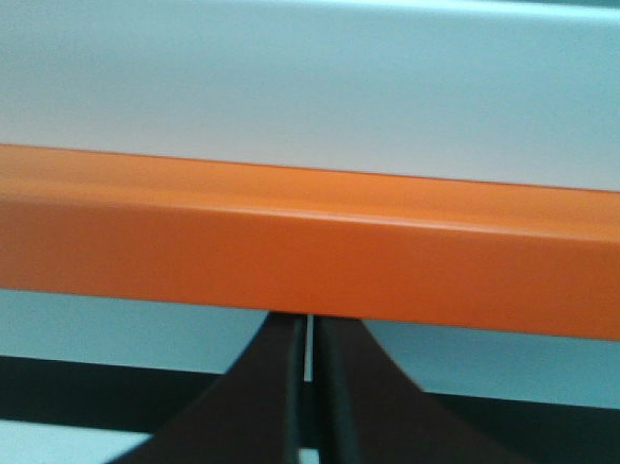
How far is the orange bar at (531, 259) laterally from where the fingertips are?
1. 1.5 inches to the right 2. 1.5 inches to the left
1

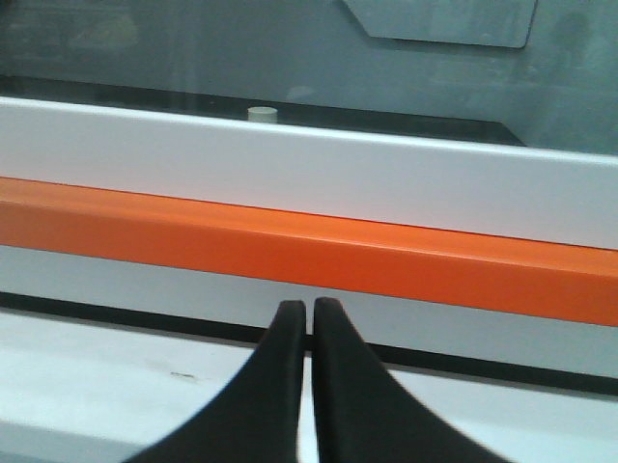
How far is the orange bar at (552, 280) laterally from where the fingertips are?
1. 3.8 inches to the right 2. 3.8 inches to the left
1

